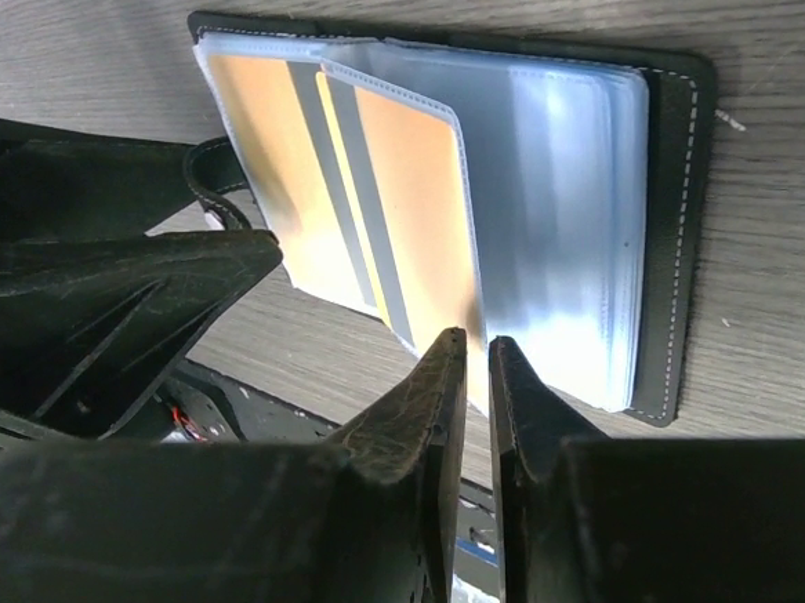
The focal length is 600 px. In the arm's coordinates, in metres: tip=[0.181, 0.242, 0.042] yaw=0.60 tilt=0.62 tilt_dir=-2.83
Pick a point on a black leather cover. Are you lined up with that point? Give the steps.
Black leather cover: pixel (677, 72)
Going straight down, the gripper lands at: (512, 307)
Error right in the picture ~ 0.027 m
Error up in the picture ~ 0.068 m
Picture right, in the arm's axes = (cos(yaw), sin(yaw)) = (cos(0.60), sin(0.60)) = (0.825, 0.565)
Picture up, in the arm's axes = (-sin(yaw), cos(yaw)) = (-0.565, 0.825)
Move = error right * picture right + error up * picture up = 0.027 * (0.825, 0.565) + 0.068 * (-0.565, 0.825) = (-0.016, 0.071) m
Goal = tip + move = (0.181, 0.242) + (-0.016, 0.071) = (0.165, 0.313) m
Distance to move = sqrt((-0.016)**2 + 0.071**2) = 0.073 m
Lined up (within 0.02 m)? 0.073 >= 0.02, so no
